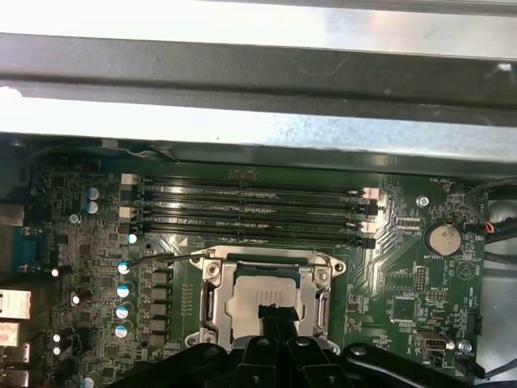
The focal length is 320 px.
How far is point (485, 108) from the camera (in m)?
0.061
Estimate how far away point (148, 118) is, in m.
0.062
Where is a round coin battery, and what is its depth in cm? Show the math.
Pixel: (443, 238)
Opposite edges: (439, 254), (445, 221)
Size in the image = √((445 - 439)² + (254 - 221)²) = 34 px
Real size ≈ 2.2 cm
Depth = focal length · real size / size in the image = 320 · 2.2 / 34 = 20.7 cm
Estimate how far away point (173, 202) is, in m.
0.212
